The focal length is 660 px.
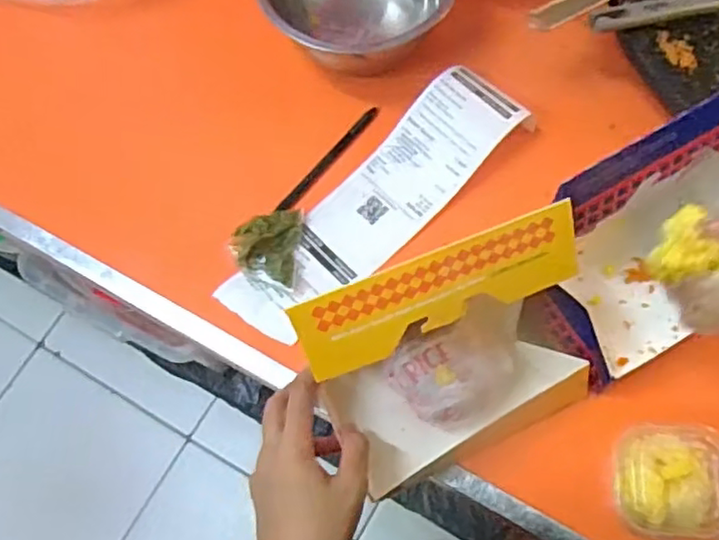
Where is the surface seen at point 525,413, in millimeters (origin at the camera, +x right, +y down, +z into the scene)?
(125, 109, 485)

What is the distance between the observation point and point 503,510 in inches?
18.36

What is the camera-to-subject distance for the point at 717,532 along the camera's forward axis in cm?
42.3

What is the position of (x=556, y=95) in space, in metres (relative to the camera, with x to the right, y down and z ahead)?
(0.174, -0.150, 0.589)

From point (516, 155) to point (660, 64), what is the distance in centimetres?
13.0

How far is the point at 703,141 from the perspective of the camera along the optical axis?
420mm

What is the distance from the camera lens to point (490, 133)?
54.9cm

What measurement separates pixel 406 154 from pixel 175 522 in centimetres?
107.9

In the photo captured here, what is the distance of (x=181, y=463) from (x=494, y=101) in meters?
1.077

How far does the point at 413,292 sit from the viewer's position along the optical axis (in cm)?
37.8

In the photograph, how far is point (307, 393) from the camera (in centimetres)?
43.8

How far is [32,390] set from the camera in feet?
4.717

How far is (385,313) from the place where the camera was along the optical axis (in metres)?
0.375

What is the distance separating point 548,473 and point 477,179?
9.98 inches

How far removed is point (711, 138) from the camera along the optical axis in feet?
1.383

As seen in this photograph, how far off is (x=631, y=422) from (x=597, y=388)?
1.32 inches

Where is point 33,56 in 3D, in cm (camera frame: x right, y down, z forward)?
(-35.2, -22.7, 75.5)
